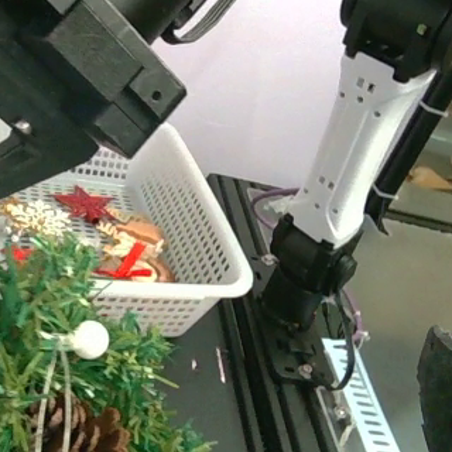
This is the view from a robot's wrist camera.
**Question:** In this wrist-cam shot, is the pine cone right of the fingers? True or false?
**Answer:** False.

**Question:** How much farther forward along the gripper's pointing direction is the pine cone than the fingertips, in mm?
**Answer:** 72 millimetres.

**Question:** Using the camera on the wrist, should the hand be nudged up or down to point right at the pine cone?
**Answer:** Down.

